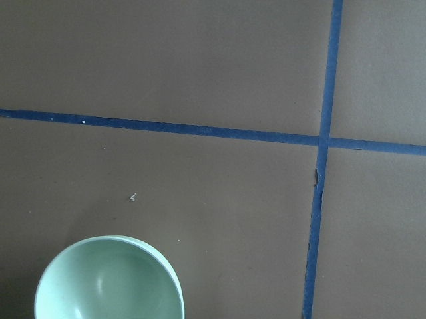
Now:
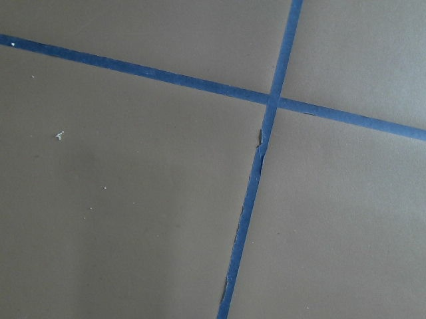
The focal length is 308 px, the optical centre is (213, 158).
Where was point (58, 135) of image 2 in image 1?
[132, 197]
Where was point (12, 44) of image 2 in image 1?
[83, 121]
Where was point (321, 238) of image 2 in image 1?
[388, 265]
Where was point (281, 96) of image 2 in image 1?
[331, 135]
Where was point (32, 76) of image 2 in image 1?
[104, 148]
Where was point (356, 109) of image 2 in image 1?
[404, 139]
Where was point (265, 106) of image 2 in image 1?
[316, 147]
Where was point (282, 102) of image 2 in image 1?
[332, 141]
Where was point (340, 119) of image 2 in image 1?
[390, 150]
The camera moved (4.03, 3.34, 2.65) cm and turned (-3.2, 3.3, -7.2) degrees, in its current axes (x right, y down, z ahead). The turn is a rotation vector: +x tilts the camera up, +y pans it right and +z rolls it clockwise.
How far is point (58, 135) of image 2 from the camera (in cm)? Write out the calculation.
Same point in image 1: (132, 197)
Lens distortion: small
Corrected for the turn = (132, 197) rotated by (3.2, -3.3, 7.2) degrees = (110, 169)
Shift in x = 110 - 58 = 52 px
Pixels from centre = 110 - 213 = -103 px
Depth = (focal length * move right - pixels from centre * move ahead) / shift = (308 * 4.03 - (-103) * 2.65) / 52 = (1241.24 - (-272.95)) / 52 = 1514.19 / 52 = 29.1 cm
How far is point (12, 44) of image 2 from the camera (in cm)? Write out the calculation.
Same point in image 1: (83, 121)
Lens distortion: small
Corrected for the turn = (83, 121) rotated by (3.2, -3.3, 7.2) degrees = (67, 84)
Shift in x = 67 - 12 = 55 px
Pixels from centre = 67 - 213 = -146 px
Depth = (focal length * move right - pixels from centre * move ahead) / shift = (308 * 4.03 - (-146) * 2.65) / 55 = (1241.24 - (-386.9)) / 55 = 1628.14 / 55 = 29.6 cm
